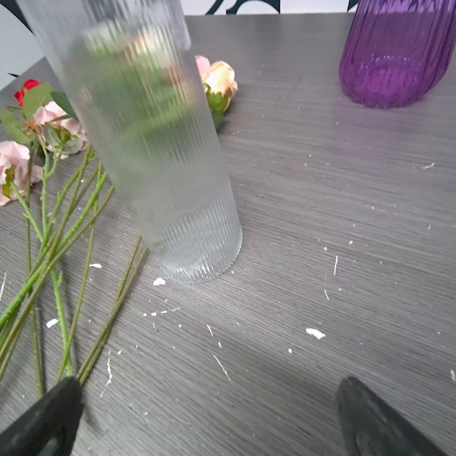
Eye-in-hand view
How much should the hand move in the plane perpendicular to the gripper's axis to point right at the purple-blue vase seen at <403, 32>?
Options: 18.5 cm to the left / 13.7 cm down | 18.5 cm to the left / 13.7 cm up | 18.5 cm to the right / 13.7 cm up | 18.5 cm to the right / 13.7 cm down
18.5 cm to the right / 13.7 cm up
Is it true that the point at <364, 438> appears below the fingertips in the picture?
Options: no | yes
yes
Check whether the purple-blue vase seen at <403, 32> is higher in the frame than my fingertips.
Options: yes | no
yes
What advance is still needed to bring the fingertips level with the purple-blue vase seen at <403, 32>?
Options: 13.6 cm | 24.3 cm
24.3 cm
